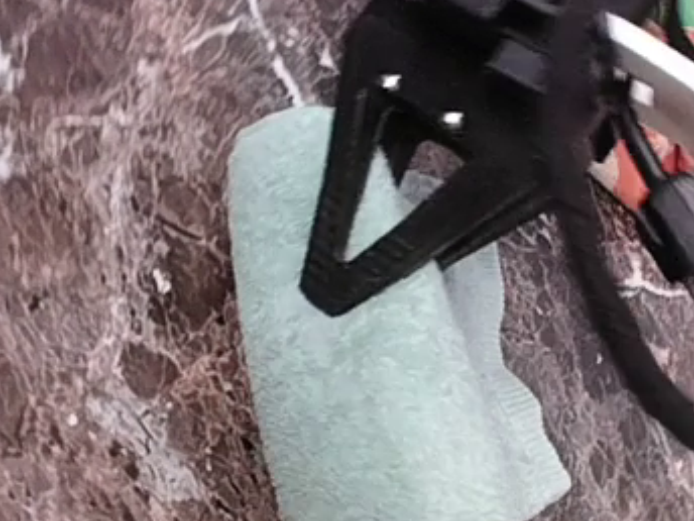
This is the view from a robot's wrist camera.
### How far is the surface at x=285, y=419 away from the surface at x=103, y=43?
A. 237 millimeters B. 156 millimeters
B

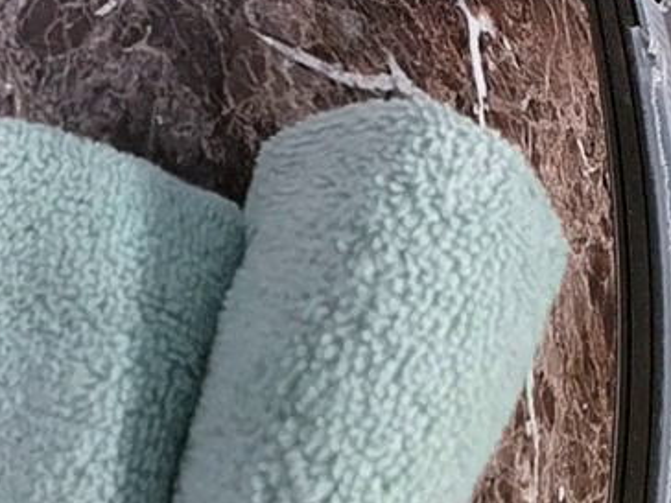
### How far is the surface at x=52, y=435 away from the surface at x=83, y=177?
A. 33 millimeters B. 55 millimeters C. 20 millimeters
A

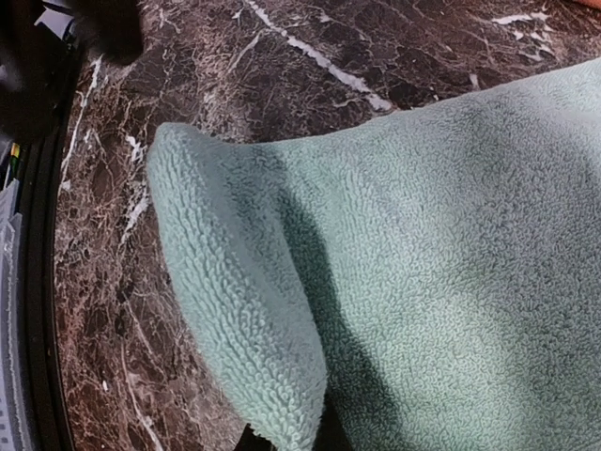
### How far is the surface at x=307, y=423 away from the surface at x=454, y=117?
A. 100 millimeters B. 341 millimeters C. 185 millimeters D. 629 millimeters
A

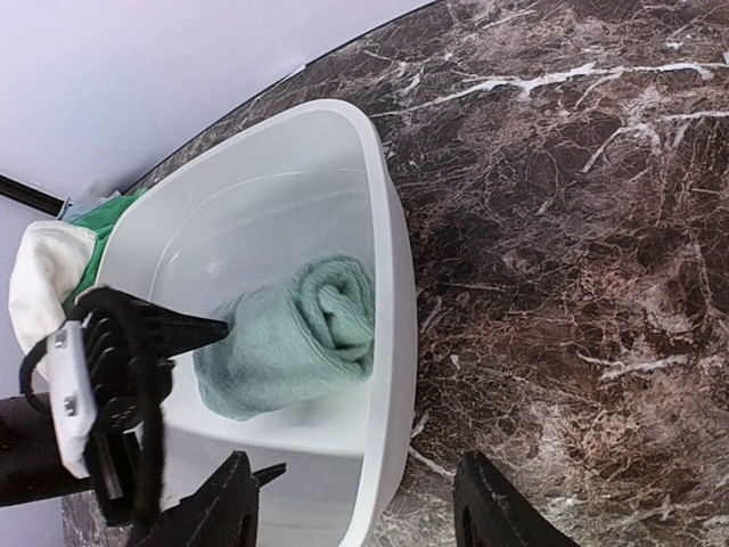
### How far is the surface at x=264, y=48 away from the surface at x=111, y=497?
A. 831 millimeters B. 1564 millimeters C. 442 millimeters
C

